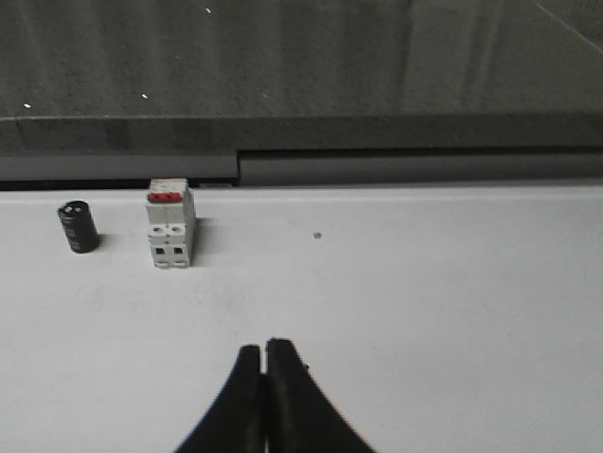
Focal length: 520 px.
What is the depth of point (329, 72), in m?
0.649
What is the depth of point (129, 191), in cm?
62.6
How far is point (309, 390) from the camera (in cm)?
9.0
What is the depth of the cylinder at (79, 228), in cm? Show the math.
Physical span ≈ 5.3 cm
Edge pixels: (70, 202), (87, 251)
Apparent span = sqrt((87 - 70)^2 + (251 - 202)^2) = 52 px
Depth = focal length * physical span / apparent span = 520 * 5.3 / 52 = 53.0 cm
